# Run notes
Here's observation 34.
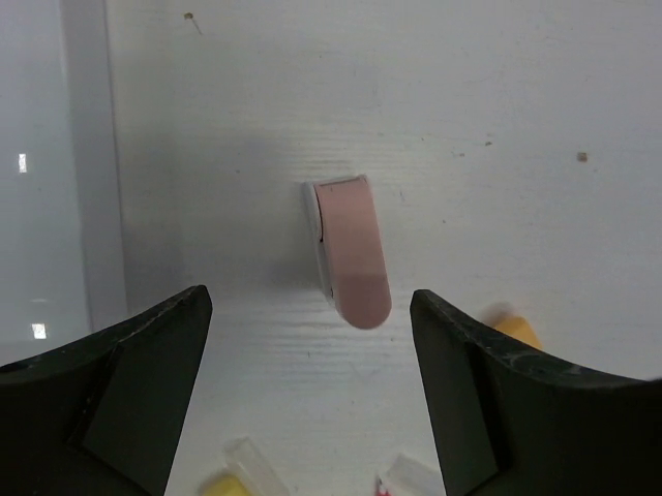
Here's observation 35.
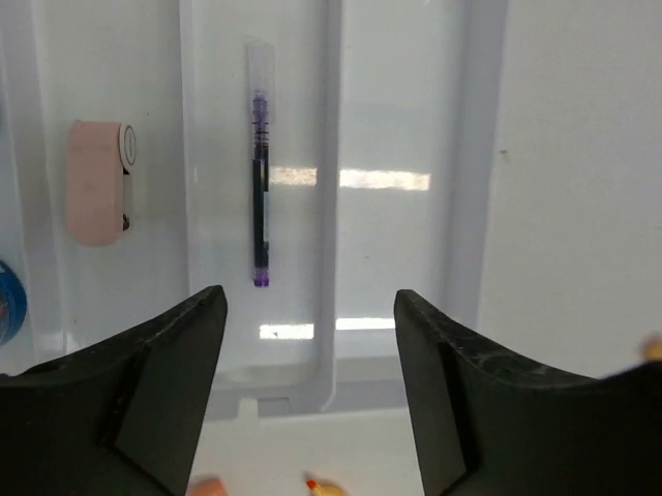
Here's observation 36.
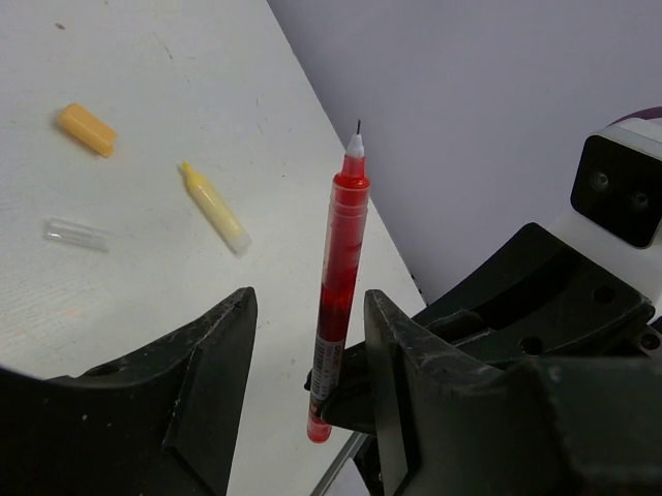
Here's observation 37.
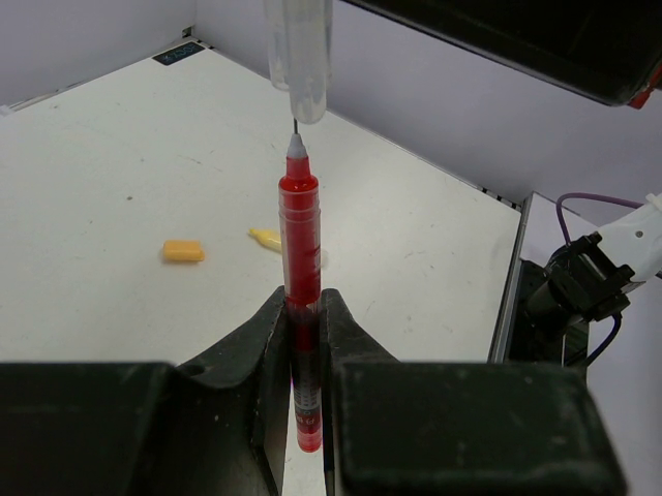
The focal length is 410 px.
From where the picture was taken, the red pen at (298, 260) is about ten centimetres away.
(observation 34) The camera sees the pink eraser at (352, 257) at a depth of seventeen centimetres.
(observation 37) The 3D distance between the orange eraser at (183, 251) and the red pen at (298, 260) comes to thirty-eight centimetres.
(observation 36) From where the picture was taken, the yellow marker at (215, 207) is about forty centimetres away.
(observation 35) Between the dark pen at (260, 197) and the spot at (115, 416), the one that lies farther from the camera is the dark pen at (260, 197).
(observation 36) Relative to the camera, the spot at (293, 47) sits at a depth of seventy-two centimetres.
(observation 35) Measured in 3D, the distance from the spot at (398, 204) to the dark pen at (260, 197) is nine centimetres.
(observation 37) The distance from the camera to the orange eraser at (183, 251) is forty-five centimetres.
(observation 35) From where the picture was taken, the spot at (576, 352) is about thirty-two centimetres away.
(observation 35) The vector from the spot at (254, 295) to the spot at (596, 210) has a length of twenty-five centimetres.
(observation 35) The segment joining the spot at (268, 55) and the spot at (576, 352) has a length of thirty-one centimetres.
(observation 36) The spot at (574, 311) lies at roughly fifteen centimetres from the camera.
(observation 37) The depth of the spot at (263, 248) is fifty-one centimetres.
